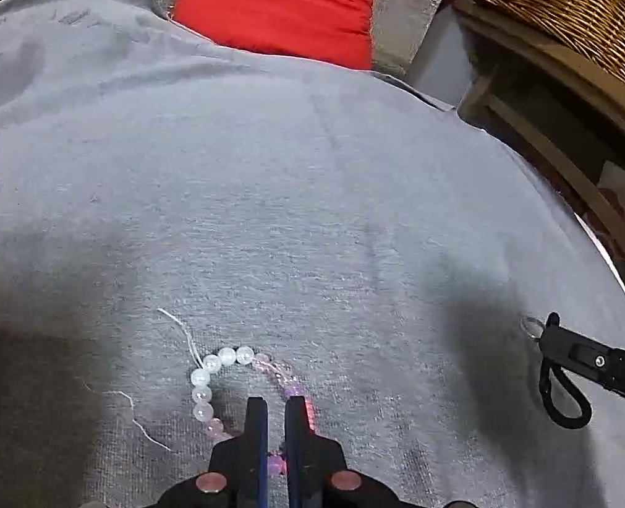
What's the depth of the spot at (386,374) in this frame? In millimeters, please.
roughly 174 mm

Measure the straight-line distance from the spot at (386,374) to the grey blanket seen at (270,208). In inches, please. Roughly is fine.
roughly 5 in

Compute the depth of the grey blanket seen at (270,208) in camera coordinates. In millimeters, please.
roughly 235 mm

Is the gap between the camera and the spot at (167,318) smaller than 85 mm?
no

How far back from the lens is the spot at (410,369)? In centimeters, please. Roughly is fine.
roughly 18 cm

